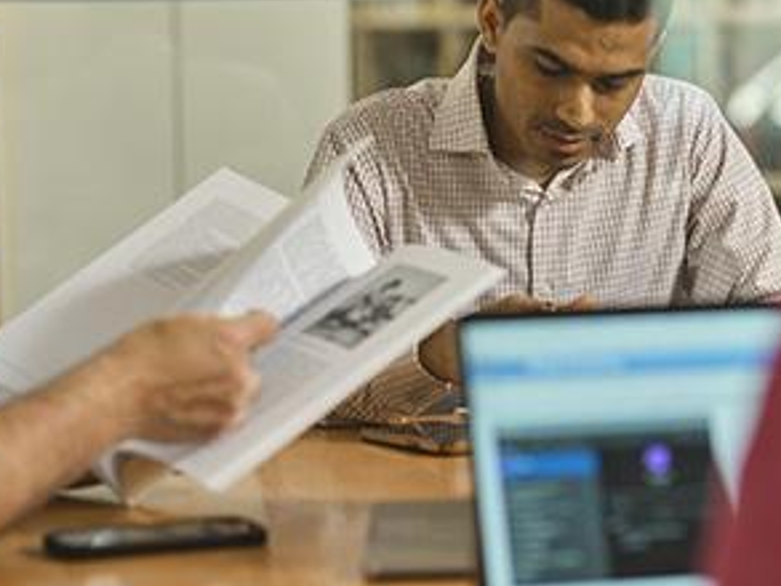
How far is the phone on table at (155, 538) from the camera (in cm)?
186.9
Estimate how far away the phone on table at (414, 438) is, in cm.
228.1
